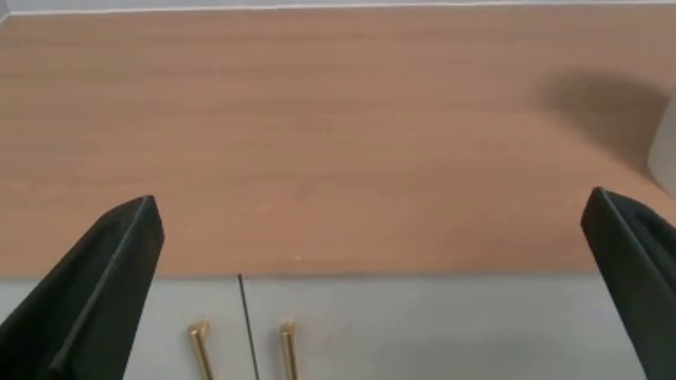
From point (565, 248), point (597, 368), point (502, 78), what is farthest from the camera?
point (502, 78)

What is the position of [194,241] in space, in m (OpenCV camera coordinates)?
(-0.117, 0.043, 0.464)

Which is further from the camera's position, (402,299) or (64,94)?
(64,94)

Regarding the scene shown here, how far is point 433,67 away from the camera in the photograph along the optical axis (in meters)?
0.759

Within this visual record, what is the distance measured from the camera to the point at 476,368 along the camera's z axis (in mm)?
566

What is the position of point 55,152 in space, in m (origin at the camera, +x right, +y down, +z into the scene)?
(-0.285, -0.038, 0.579)

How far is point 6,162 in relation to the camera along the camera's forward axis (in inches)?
22.16

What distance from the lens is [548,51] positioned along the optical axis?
2.674 ft

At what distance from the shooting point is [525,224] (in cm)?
49.0

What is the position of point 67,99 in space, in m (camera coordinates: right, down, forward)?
(-0.316, -0.105, 0.676)

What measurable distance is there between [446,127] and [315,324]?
0.260 meters

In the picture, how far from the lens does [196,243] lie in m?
0.463

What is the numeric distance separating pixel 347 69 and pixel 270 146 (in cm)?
21.1

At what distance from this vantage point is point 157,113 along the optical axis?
2.130 feet

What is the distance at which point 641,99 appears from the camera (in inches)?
26.96

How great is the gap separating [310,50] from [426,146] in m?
0.290

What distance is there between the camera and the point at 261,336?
52.5 cm

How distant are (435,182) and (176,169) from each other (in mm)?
247

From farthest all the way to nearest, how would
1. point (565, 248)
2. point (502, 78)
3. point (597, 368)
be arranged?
point (502, 78) → point (597, 368) → point (565, 248)

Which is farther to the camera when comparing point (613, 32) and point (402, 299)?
point (613, 32)

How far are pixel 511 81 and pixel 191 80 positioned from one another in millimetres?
398

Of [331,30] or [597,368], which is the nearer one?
[597,368]

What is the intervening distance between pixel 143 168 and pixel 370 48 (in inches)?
15.32
